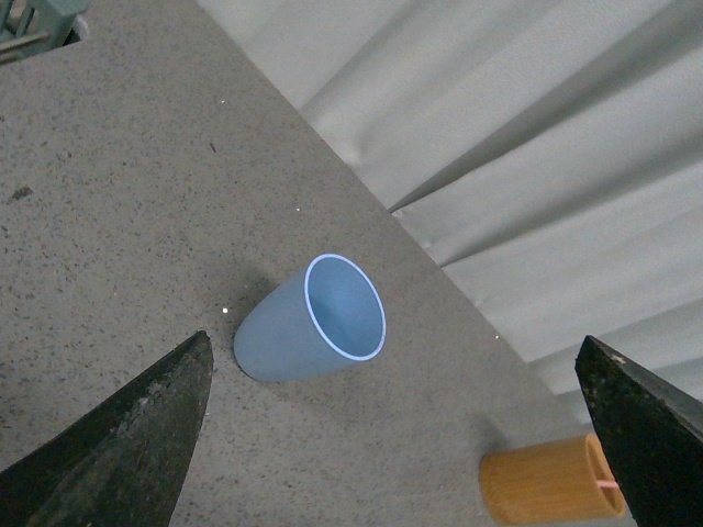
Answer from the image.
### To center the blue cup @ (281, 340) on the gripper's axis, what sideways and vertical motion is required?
left by 56 mm / down by 120 mm

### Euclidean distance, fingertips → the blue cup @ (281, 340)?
~201 mm

